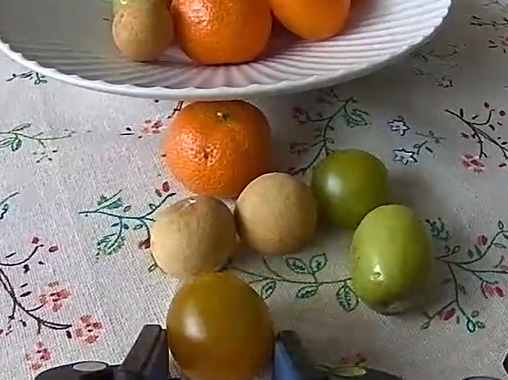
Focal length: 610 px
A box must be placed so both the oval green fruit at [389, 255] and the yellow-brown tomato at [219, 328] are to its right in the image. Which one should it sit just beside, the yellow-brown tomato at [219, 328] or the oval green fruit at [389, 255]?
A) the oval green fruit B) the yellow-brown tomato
B
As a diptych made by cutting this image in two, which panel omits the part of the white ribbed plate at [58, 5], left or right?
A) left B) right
B
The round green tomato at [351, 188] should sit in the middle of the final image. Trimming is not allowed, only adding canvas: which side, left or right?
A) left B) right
B
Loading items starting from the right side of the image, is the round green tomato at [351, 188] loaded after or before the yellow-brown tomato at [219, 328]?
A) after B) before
B
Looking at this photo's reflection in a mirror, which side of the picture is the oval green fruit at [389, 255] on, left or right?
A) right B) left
B
